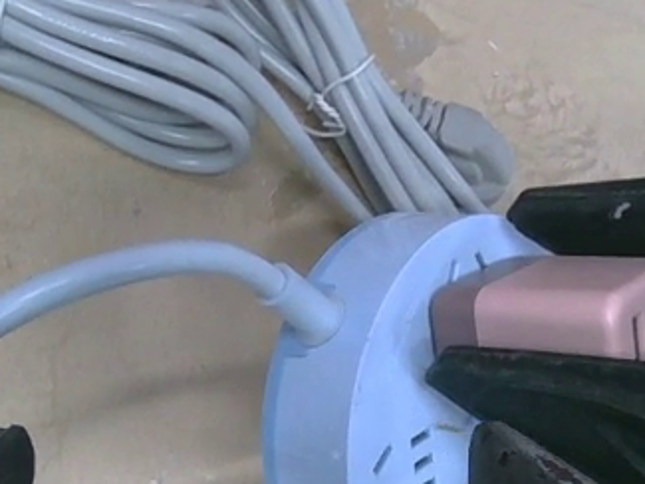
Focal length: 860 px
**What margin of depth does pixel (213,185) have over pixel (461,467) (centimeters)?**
Approx. 9.1 centimetres

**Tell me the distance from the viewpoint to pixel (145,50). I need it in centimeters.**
Approx. 25.0 centimetres

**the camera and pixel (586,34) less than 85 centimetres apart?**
Yep

